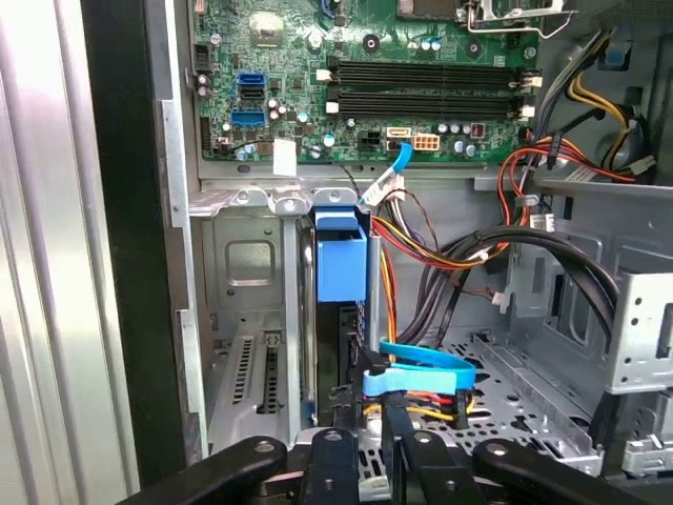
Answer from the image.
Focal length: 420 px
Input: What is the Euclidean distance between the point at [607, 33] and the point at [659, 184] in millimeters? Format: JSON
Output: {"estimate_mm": 127}
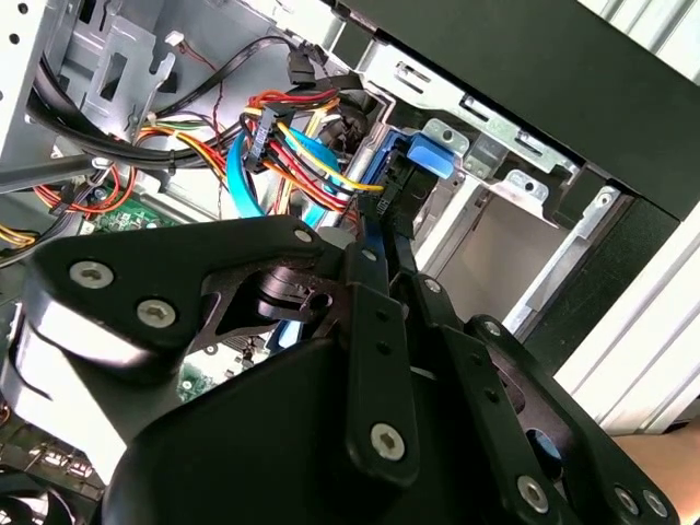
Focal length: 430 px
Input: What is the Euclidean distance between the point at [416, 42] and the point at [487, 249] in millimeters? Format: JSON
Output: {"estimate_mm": 166}
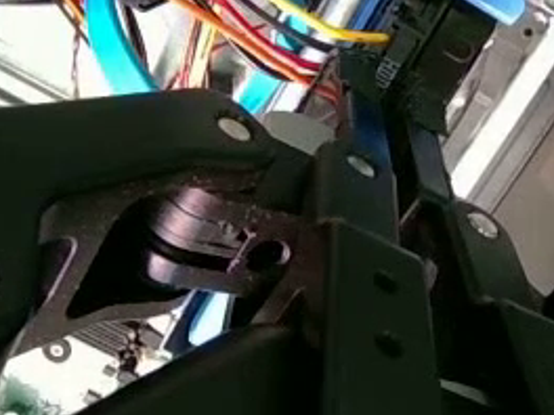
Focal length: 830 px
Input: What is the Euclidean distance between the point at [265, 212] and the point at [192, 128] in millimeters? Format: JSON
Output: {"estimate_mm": 15}
